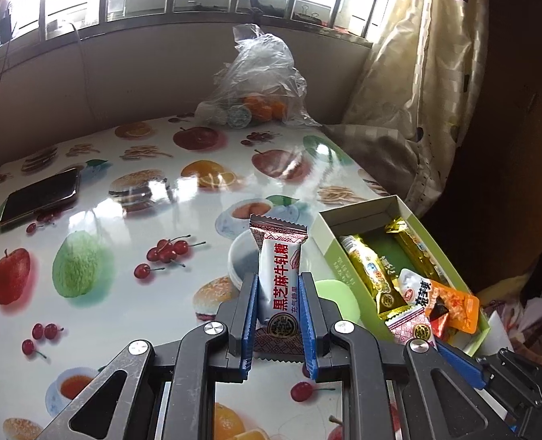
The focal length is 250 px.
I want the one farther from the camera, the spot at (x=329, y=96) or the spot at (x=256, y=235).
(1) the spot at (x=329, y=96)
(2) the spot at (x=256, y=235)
1
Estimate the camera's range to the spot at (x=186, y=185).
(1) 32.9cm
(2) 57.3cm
1
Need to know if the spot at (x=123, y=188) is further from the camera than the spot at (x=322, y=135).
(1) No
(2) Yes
1
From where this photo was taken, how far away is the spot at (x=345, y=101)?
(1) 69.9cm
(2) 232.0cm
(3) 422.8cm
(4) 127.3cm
1
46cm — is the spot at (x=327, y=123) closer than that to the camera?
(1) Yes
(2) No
2
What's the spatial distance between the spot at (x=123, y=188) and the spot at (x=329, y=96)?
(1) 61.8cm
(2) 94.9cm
1
